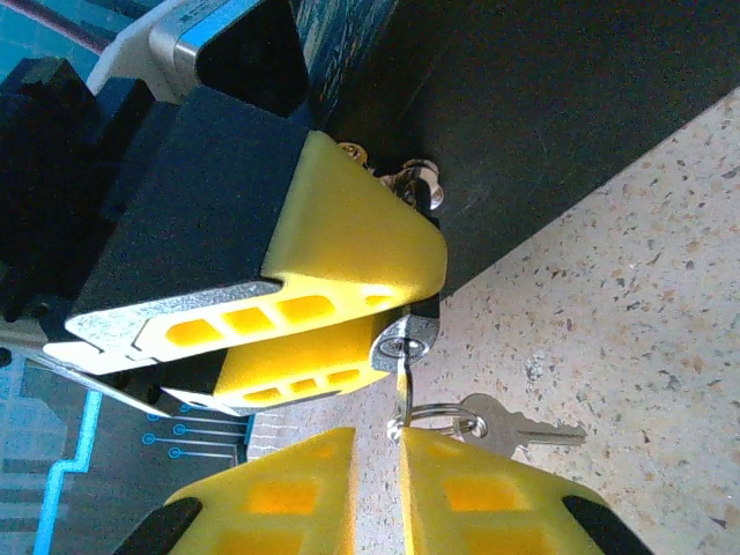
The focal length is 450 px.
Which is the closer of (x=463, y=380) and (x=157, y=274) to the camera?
(x=157, y=274)

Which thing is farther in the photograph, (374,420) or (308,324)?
(374,420)

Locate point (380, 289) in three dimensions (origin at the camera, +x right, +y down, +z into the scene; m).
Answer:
(0.002, 0.001, 0.089)

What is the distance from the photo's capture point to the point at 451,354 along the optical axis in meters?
0.199

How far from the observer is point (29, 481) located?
0.611 metres

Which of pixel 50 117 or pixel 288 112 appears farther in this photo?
pixel 288 112

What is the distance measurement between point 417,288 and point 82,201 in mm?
72

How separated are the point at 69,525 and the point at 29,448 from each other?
0.131 meters

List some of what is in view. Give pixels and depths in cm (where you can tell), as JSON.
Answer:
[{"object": "dark starry-print box", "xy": [556, 105], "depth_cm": 11.1}, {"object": "key", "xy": [400, 382]}, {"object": "tiny padlock", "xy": [406, 339], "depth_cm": 10.8}]

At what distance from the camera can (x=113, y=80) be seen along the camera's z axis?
107 mm

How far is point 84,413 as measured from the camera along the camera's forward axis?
621 millimetres

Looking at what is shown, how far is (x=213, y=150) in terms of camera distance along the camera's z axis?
90 millimetres

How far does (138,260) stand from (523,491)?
0.241 feet

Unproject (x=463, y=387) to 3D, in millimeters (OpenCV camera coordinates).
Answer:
(38, 43, 186)

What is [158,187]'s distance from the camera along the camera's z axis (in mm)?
86

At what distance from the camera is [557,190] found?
0.465ft

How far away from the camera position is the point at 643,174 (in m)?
0.127

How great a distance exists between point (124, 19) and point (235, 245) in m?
0.646
